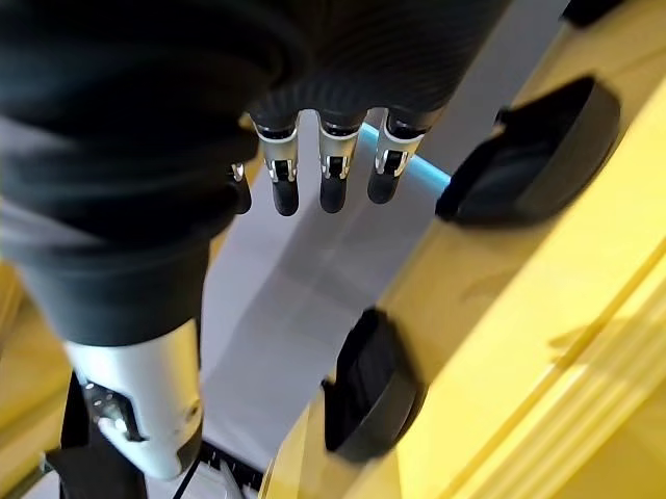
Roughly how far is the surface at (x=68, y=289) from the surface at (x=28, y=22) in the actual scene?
about 4.2 cm

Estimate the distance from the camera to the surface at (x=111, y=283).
about 6.1 cm

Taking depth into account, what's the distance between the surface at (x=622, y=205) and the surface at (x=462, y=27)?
about 20.7 cm

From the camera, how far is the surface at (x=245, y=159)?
about 6.4 cm

